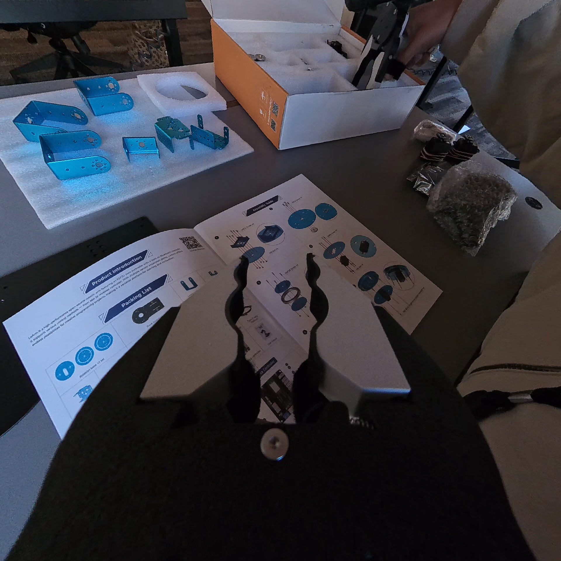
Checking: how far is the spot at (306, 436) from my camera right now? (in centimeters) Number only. 5.1
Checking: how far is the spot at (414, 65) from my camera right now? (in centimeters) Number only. 45.5
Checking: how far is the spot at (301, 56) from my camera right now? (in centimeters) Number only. 48.6
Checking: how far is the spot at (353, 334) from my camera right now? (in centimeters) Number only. 8.1
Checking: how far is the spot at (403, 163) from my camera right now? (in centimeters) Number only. 47.1
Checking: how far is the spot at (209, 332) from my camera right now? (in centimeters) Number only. 8.1
